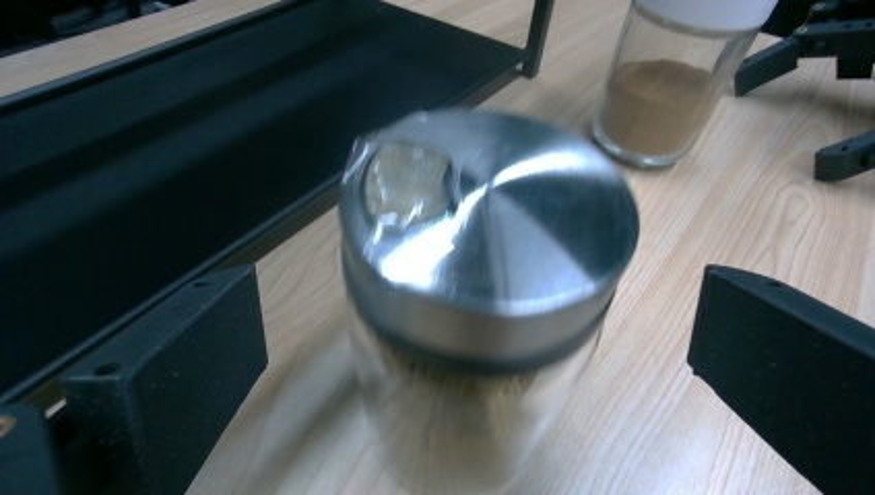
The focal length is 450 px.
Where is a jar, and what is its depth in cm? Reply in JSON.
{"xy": [688, 36], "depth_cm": 20.9}
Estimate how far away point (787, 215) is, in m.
0.226
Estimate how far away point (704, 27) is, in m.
0.205
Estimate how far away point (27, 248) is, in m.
0.170
